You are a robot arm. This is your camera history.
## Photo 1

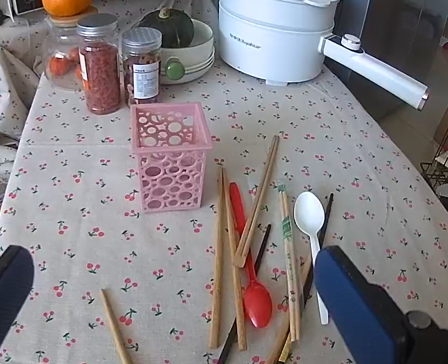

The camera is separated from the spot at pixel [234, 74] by 60.7 cm.
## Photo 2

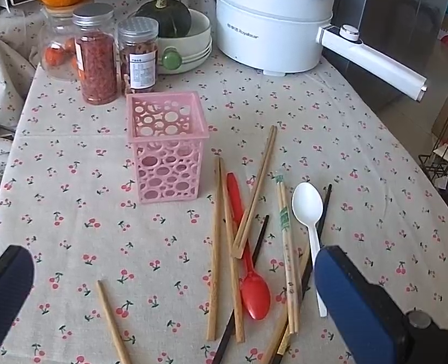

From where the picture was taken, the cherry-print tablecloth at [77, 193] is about 36.4 cm away.
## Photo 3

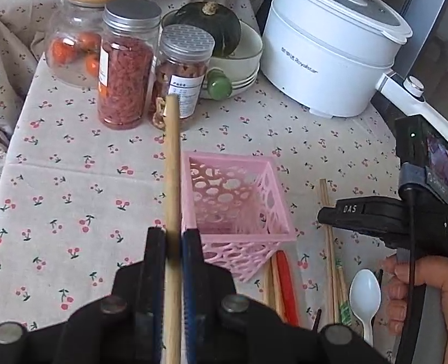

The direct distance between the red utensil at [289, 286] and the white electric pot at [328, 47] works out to 31.0 cm.
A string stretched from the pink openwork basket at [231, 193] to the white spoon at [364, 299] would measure 18.4 cm.
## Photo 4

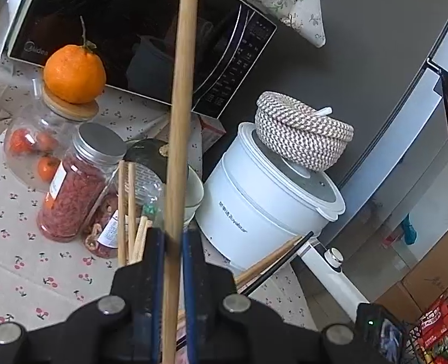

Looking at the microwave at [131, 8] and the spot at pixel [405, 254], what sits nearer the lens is the microwave at [131, 8].
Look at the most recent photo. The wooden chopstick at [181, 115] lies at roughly 13.0 cm from the camera.
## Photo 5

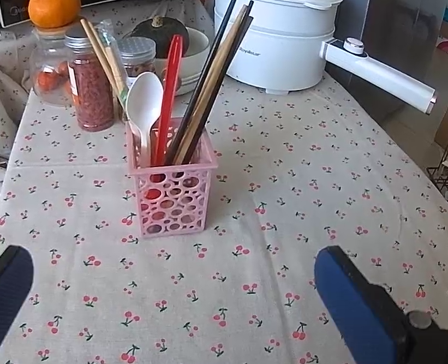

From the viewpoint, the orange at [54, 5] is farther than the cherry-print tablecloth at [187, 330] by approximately 11.4 cm.
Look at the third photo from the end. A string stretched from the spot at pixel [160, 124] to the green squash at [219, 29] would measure 15.0 cm.
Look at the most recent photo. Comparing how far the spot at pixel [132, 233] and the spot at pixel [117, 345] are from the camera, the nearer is the spot at pixel [117, 345].
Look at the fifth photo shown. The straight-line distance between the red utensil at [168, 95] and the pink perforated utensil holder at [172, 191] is 8.6 cm.
